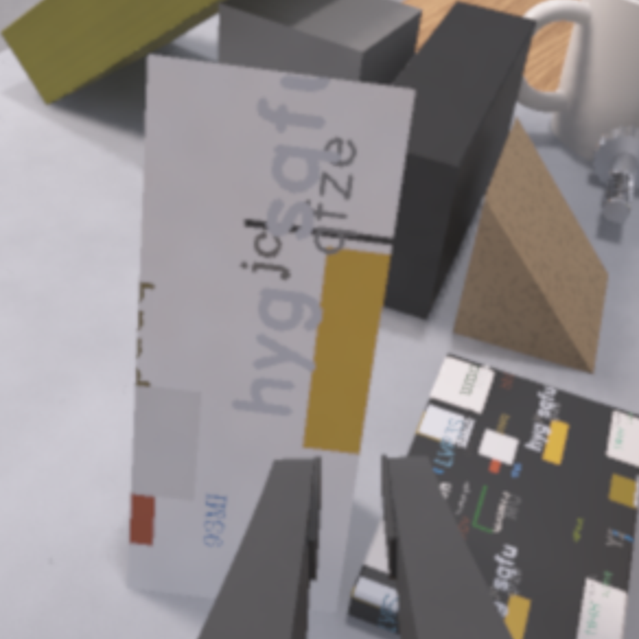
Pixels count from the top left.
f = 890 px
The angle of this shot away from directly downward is 48°.
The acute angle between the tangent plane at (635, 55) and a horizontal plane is 90°.
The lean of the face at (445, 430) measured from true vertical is 90°.
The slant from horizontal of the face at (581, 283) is 49°.
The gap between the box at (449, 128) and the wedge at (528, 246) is 0.8 cm.
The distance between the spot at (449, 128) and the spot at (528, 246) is 4.9 cm.
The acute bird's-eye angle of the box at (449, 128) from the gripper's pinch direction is 69°.
